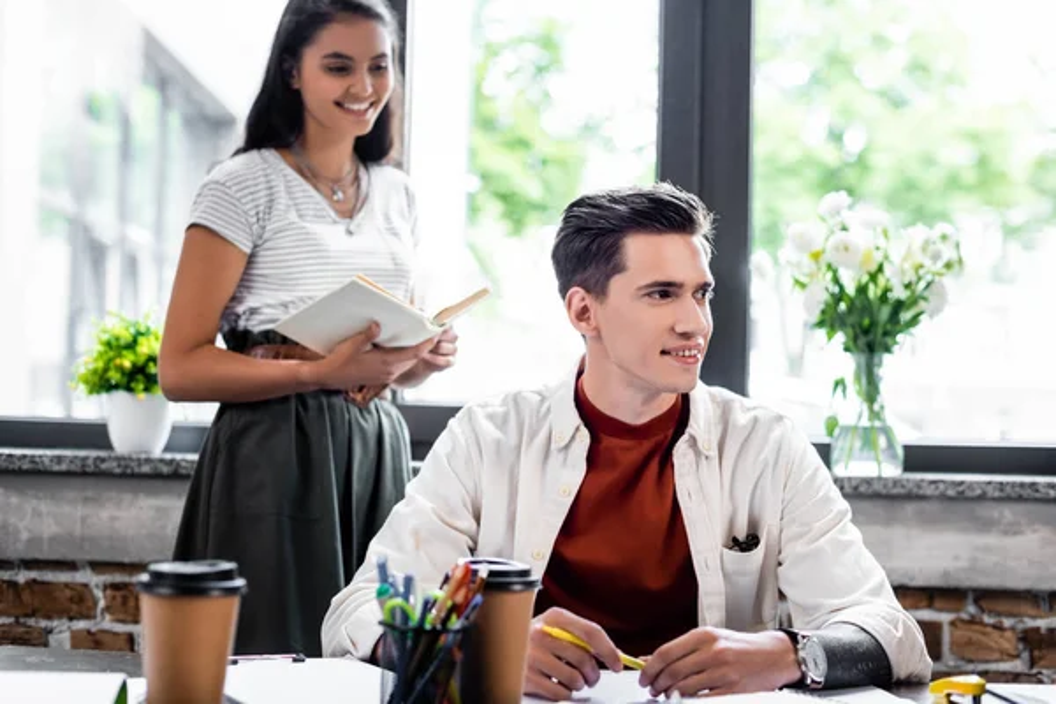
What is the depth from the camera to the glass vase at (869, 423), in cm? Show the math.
Opposite edges: (866, 352), (866, 476)
True size across the line of sight ≈ 25.5 cm
Size in the image = 476 − 352 = 124 px
Focal length ≈ 1340 px
Depth = focal length × true size ÷ size in the image = 1340 × 25.5 ÷ 124 = 275.6 cm
